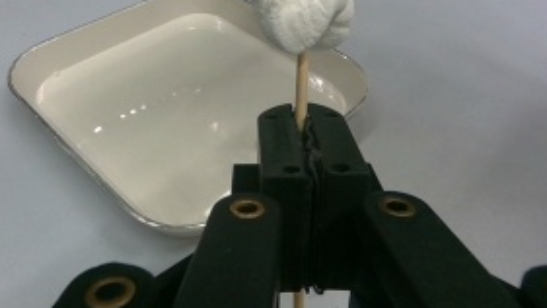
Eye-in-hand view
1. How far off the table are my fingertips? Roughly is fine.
0.08 m.
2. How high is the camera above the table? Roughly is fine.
0.17 m.
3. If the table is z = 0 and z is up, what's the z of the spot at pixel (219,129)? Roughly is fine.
0.00 m.
